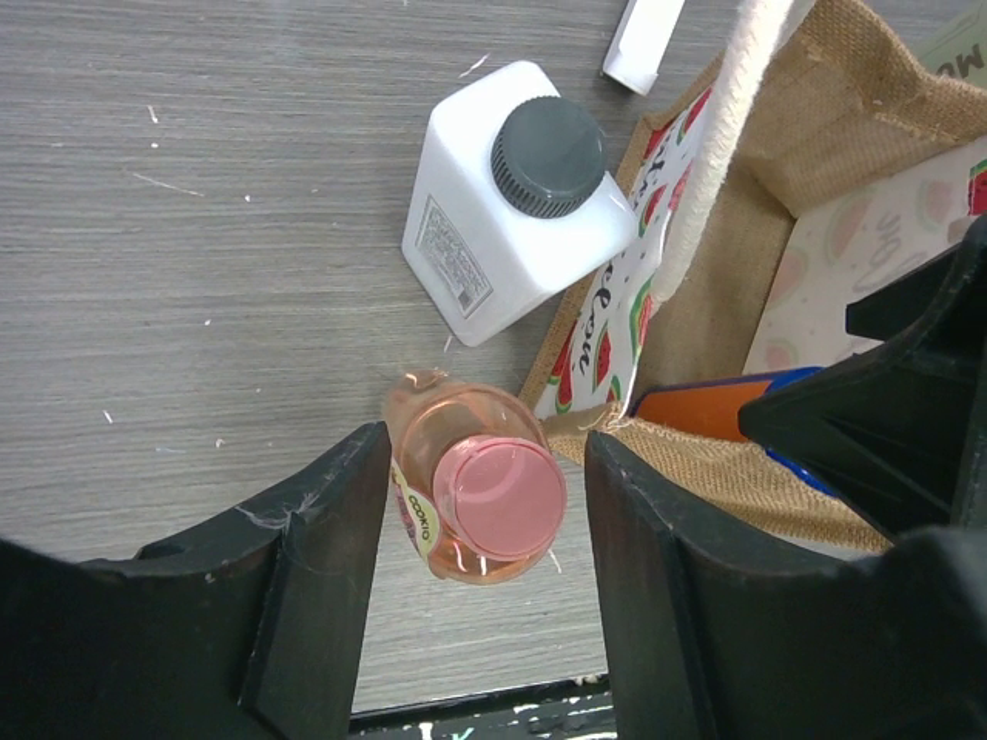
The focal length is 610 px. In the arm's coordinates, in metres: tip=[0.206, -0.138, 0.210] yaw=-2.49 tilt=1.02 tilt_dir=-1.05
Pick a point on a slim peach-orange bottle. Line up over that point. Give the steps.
Slim peach-orange bottle: at (478, 481)
Spot straight below the gripper: (478, 441)
Gap right in the image ≈ 0.000 m
Gap up in the image ≈ -0.010 m
Image right, in the arm's axes = (cos(yaw), sin(yaw)) = (cos(-2.49), sin(-2.49)) = (-0.795, -0.606)
Image up, in the arm's axes = (-sin(yaw), cos(yaw)) = (0.606, -0.795)
Move = gap right × image right + gap up × image up = 0.000 × (-0.795, -0.606) + (-0.010) × (0.606, -0.795) = (-0.006, 0.008) m
Goal = tip + move = (0.206, -0.138) + (-0.006, 0.008) = (0.200, -0.130) m
Length of the move = √((-0.006)² + 0.008²) = 0.010 m
Lined up already (within 0.02 m)? 0.010 < 0.02, so yes
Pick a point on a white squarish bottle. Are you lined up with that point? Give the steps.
White squarish bottle: at (518, 211)
Spot straight below the gripper: (478, 441)
Gap right in the image ≈ 0.017 m
Gap up in the image ≈ 0.074 m
Image right, in the arm's axes = (cos(yaw), sin(yaw)) = (cos(-2.49), sin(-2.49)) = (-0.795, -0.606)
Image up, in the arm's axes = (-sin(yaw), cos(yaw)) = (0.606, -0.795)
Move = gap right × image right + gap up × image up = 0.017 × (-0.795, -0.606) + 0.074 × (0.606, -0.795) = (0.031, -0.069) m
Goal = tip + move = (0.206, -0.138) + (0.031, -0.069) = (0.237, -0.207) m
Length of the move = √(0.031² + (-0.069)²) = 0.076 m
Lined up (within 0.02 m)? 0.076 ≥ 0.02, so no
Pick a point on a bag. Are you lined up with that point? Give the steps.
Bag: at (848, 111)
Spot straight below the gripper: (478, 441)
Gap right in the image ≈ 0.190 m
Gap up in the image ≈ 0.159 m
Image right, in the arm's axes = (cos(yaw), sin(yaw)) = (cos(-2.49), sin(-2.49)) = (-0.795, -0.606)
Image up, in the arm's axes = (-sin(yaw), cos(yaw)) = (0.606, -0.795)
Move = gap right × image right + gap up × image up = 0.190 × (-0.795, -0.606) + 0.159 × (0.606, -0.795) = (-0.055, -0.242) m
Goal = tip + move = (0.206, -0.138) + (-0.055, -0.242) = (0.151, -0.380) m
Length of the move = √((-0.055)² + (-0.242)²) = 0.248 m
Lined up (within 0.02 m)? 0.248 ≥ 0.02, so no
